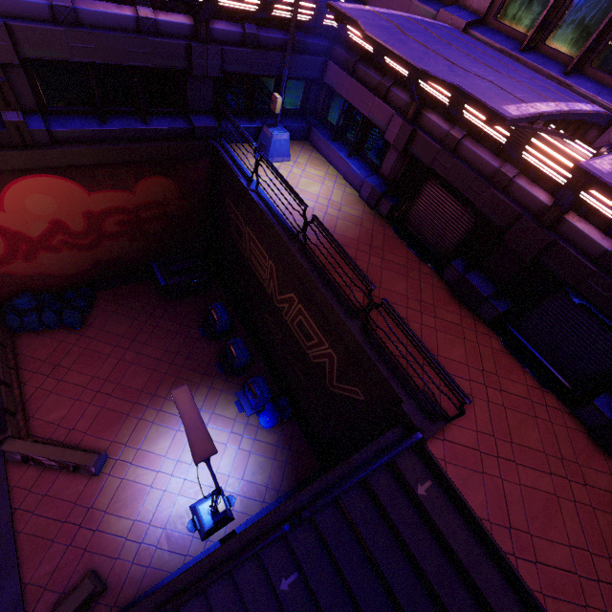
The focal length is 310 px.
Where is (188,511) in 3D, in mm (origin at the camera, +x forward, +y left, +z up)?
(9445, 3616, -6331)

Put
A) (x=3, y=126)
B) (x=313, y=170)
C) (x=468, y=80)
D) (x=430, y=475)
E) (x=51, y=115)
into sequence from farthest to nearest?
(x=313, y=170) > (x=51, y=115) > (x=3, y=126) > (x=430, y=475) > (x=468, y=80)

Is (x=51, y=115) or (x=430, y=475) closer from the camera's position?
(x=430, y=475)

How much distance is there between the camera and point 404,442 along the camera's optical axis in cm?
564

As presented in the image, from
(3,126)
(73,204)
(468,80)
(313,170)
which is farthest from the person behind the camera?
(313,170)

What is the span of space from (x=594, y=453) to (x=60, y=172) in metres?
16.7

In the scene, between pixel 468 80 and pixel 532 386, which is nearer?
pixel 468 80

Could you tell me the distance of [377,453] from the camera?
675 cm

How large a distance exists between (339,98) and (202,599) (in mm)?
16141

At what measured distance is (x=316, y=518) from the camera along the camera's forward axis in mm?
6602

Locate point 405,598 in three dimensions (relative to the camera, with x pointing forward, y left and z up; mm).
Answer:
(5891, -1924, -5624)

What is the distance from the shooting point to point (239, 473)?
10367 millimetres

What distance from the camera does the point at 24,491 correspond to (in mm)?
8781

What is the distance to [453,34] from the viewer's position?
6246 millimetres

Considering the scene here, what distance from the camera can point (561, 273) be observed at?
7375 mm

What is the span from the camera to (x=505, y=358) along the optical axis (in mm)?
8758

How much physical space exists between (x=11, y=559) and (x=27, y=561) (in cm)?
35

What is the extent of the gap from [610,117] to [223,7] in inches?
376

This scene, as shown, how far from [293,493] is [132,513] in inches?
193

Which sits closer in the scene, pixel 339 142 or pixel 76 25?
pixel 76 25

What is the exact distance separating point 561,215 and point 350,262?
5.04 metres

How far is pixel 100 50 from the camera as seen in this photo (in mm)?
7949

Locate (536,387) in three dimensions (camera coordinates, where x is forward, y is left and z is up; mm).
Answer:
(8391, -6332, -2242)
